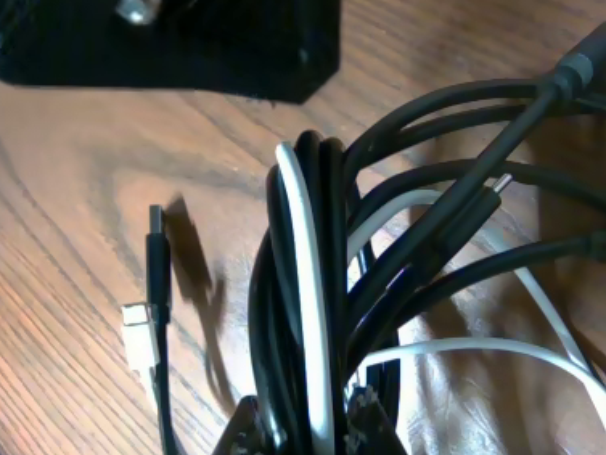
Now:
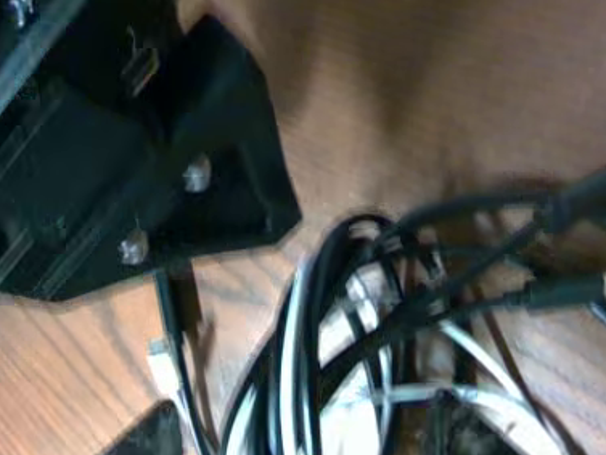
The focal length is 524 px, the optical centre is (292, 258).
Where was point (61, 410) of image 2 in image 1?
[51, 323]
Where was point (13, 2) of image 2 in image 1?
out of view
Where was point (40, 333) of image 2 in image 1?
[27, 233]
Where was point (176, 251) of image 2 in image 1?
moved
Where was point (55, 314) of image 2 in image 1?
[46, 211]
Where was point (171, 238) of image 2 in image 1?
moved
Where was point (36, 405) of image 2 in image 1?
[20, 316]
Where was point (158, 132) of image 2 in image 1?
moved
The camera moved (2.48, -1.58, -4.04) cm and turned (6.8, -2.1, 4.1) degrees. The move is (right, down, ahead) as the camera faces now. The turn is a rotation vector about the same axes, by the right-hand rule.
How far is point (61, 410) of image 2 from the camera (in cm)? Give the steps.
In image 1: (51, 323)
Lens distortion: small
Corrected for the turn = (51, 323) rotated by (-6.8, 2.1, -4.1) degrees = (76, 402)
Parallax in x = 76 - 61 = 15 px
Pixels from centre = 76 - 292 = -216 px
Depth = (focal length * move right - pixels from centre * move ahead) / parallax = (524 * 2.48 - (-216) * (-4.04)) / 15 = (1299.52 - 872.64) / 15 = 426.88 / 15 = 28.5 cm
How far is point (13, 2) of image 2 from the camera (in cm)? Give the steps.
In image 1: out of view, so can't triangulate
Depth by eye ≈ 8.2 cm
